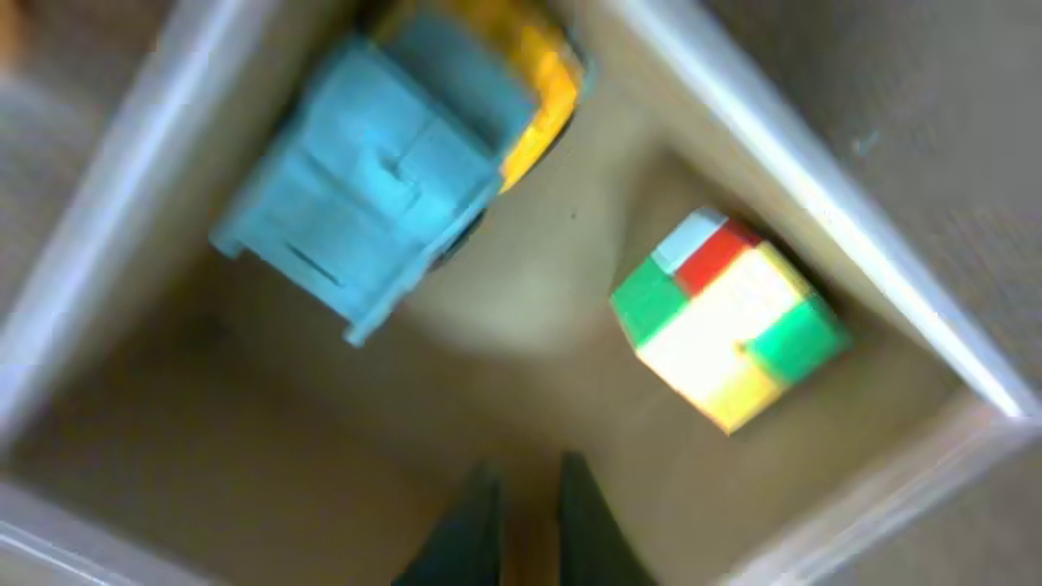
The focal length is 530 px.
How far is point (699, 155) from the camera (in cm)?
18.6
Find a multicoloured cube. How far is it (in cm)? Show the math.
Location: (733, 327)
Endpoints: (654, 250), (789, 385)
Size in pixels = √((789 − 654)² + (385 − 250)²) = 191 px
Actual size ≈ 6.3 cm
Depth = focal length × actual size ÷ size in pixels = 530 × 6.3 ÷ 191 = 17.5 cm
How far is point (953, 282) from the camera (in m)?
0.213
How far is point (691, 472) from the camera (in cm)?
19.1
